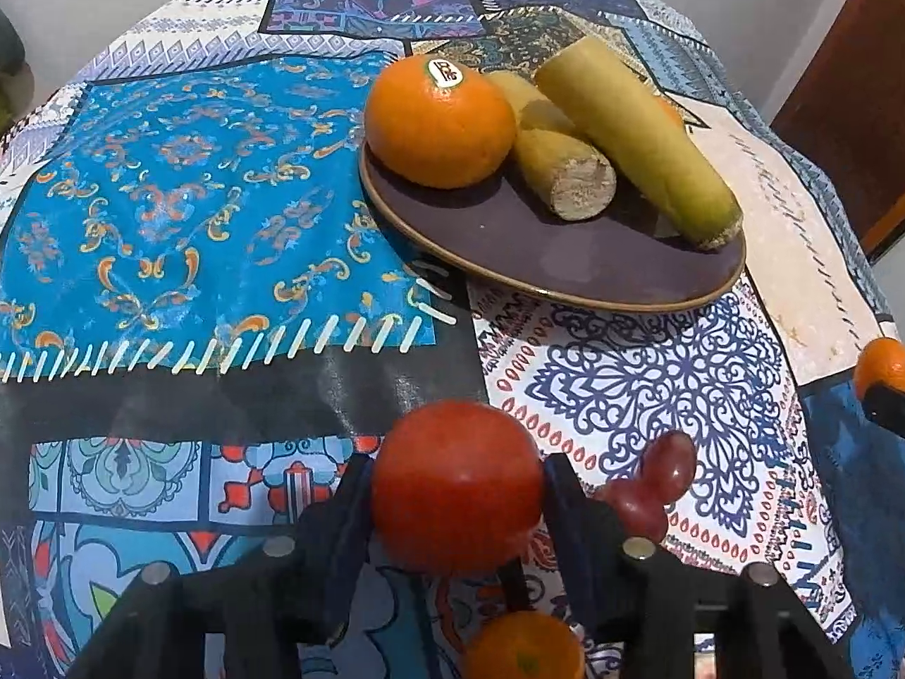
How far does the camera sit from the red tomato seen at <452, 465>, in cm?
Roughly 9.7 centimeters from the viewpoint.
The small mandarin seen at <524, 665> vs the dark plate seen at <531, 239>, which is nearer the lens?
Pretty sure it's the small mandarin.
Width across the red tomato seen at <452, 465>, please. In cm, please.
Around 4.2 centimeters across.
